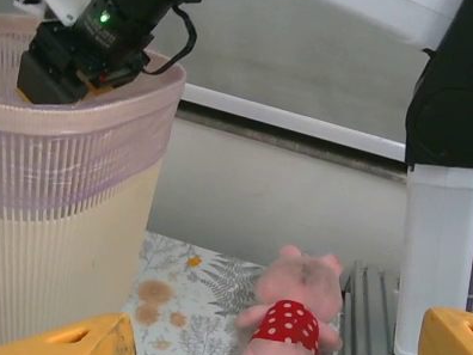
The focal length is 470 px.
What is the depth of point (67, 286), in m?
0.449
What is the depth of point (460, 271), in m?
0.376
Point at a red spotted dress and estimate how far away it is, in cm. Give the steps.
Location: (289, 323)
Edge pixels: (264, 317), (318, 333)
Apparent size = sqrt((318 - 264)^2 + (333 - 317)^2) = 56 px
True size: about 6.6 cm
Depth = focal length * true size / apparent size = 470 * 6.6 / 56 = 55.4 cm
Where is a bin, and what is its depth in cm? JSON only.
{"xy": [22, 203], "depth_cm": 37.2}
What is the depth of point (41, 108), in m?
0.335
